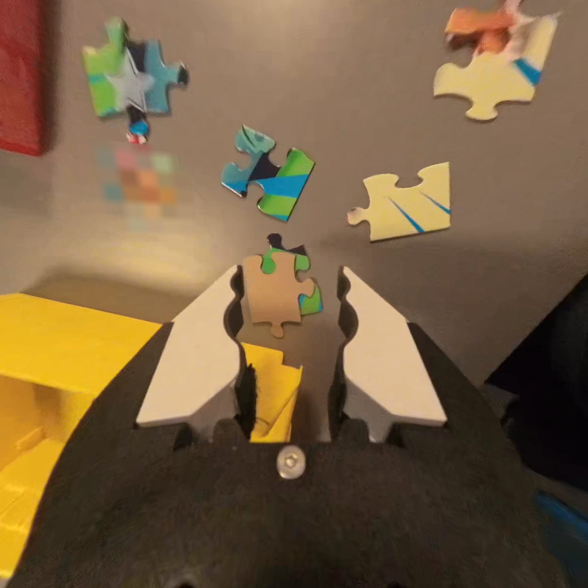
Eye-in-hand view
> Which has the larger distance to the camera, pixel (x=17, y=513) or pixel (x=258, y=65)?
pixel (x=17, y=513)
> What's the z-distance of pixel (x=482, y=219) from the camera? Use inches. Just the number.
7.0
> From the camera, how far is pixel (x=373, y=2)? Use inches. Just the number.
5.9
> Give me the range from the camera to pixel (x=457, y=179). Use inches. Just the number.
6.8
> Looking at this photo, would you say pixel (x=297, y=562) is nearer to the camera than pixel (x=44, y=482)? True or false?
true
